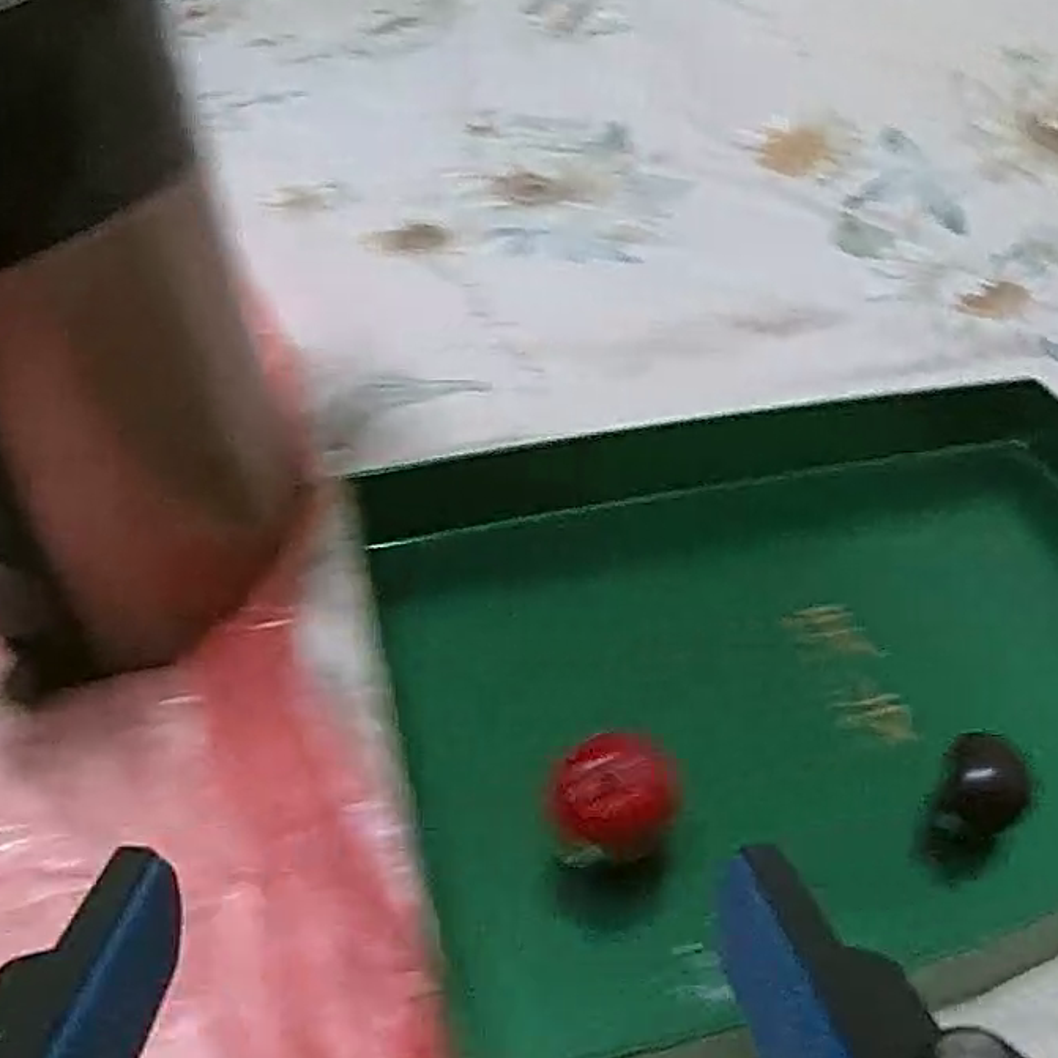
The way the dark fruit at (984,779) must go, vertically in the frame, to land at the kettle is up.
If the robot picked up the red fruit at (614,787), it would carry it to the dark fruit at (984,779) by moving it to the right in the frame.
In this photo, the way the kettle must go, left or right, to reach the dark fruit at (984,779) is right.
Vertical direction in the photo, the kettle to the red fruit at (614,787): down.
